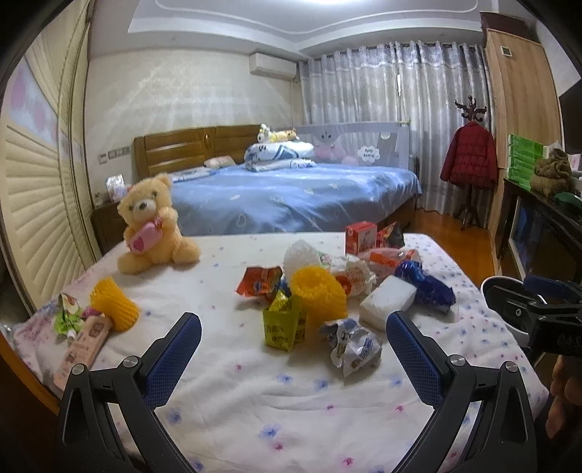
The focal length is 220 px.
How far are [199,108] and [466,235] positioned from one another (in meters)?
3.134

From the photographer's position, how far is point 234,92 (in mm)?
2294

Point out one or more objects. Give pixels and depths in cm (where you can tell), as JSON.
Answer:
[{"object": "pink box", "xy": [84, 349]}, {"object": "yellow-green carton", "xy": [282, 325], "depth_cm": 23.8}, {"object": "crumpled silver wrapper", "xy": [351, 345], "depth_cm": 21.0}, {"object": "green wrapper", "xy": [65, 316]}, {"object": "yellow teddy bear", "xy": [151, 226], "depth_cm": 37.8}, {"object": "yellow foam net", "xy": [318, 293]}]

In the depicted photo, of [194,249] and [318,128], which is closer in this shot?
[194,249]

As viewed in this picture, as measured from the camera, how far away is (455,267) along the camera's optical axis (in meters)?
0.363

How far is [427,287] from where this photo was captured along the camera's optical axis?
0.893 feet

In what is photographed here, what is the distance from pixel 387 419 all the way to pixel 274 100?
353.1 centimetres

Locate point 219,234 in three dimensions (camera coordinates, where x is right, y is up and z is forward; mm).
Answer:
(-226, 47, 651)

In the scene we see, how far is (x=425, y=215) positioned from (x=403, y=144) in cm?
89.6

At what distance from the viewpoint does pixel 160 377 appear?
0.215 ft

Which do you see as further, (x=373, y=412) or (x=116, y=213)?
(x=116, y=213)

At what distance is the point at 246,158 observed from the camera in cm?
208.6

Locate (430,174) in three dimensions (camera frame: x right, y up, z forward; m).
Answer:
(1.574, 0.873, 2.162)

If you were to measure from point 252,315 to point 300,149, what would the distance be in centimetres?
185.3

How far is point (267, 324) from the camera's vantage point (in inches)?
9.70

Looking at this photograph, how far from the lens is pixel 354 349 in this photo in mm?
206

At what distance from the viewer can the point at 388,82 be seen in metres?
2.008

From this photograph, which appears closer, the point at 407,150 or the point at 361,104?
the point at 407,150
